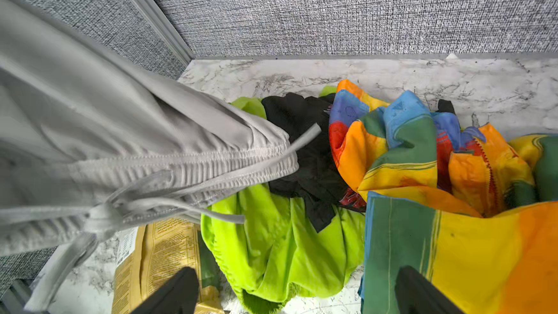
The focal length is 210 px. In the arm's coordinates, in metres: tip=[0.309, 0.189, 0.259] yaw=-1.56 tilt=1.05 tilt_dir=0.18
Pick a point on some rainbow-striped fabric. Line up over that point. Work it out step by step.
Rainbow-striped fabric: pixel (516, 257)
Going straight down, the gripper lands at: (348, 293)
Offset right in the picture ≈ 0.135 m
Offset up in the picture ≈ 0.016 m
Picture right, in the arm's axes = (cos(yaw), sin(yaw)) = (cos(-1.56), sin(-1.56)) = (0.011, -1.000)
Picture up, in the arm's axes = (-sin(yaw), cos(yaw)) = (1.000, 0.011)
Move = offset right × picture right + offset up × picture up = 0.135 × (0.011, -1.000) + 0.016 × (1.000, 0.011) = (0.017, -0.135) m
New position = tip + move = (0.309, 0.189) + (0.017, -0.135) = (0.326, 0.054) m
Distance to move = √(0.017² + (-0.135)²) = 0.136 m
Lined up before the move (within 0.02 m)? 0.136 ≥ 0.02, so no
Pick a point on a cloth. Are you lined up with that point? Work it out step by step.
Cloth: pixel (278, 260)
Going straight down, the gripper lands at: (348, 293)
Offset right in the picture ≈ -0.062 m
Offset up in the picture ≈ 0.028 m
Picture right, in the arm's axes = (cos(yaw), sin(yaw)) = (cos(-1.56), sin(-1.56)) = (0.011, -1.000)
Picture up, in the arm's axes = (-sin(yaw), cos(yaw)) = (1.000, 0.011)
Move = offset right × picture right + offset up × picture up = -0.062 × (0.011, -1.000) + 0.028 × (1.000, 0.011) = (0.027, 0.062) m
New position = tip + move = (0.309, 0.189) + (0.027, 0.062) = (0.336, 0.251) m
Distance to move = √(0.027² + 0.062²) = 0.068 m
Lined up (within 0.02 m)? 0.068 ≥ 0.02, so no
